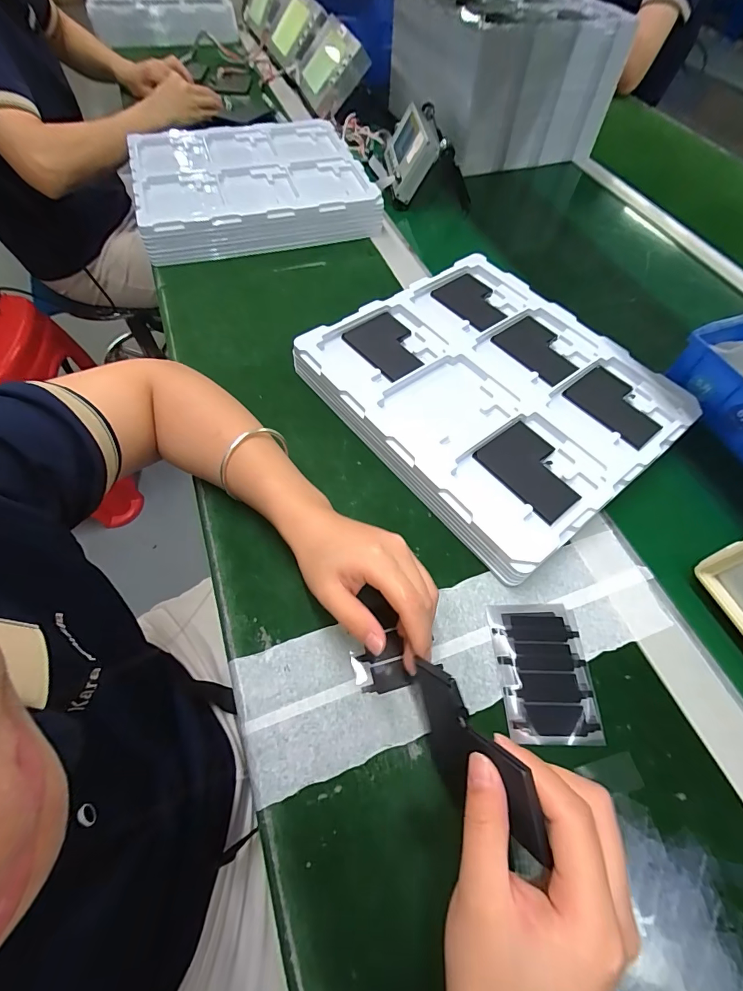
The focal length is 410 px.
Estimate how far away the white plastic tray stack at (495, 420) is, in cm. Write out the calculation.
Edge pixels: (321, 325), (552, 556)
Physical span ≈ 34.7 cm
Apparent span = √((552 - 321)² + (556 - 325)²) = 327 px
Depth = focal length × physical span / apparent span = 410 × 34.7 / 327 = 43.5 cm
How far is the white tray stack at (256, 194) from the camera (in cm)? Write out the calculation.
Edge pixels: (135, 214), (376, 185)
Physical span ≈ 37.0 cm
Apparent span = √((376 - 135)² + (214 - 185)²) = 243 px
Depth = focal length × physical span / apparent span = 410 × 37.0 / 243 = 62.4 cm
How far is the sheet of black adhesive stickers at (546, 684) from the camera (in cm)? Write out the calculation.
Edge pixels: (533, 605), (559, 745)
Physical span ≈ 10.6 cm
Apparent span = √((559 - 533)² + (745 - 605)²) = 142 px
Depth = focal length × physical span / apparent span = 410 × 10.6 / 142 = 30.6 cm
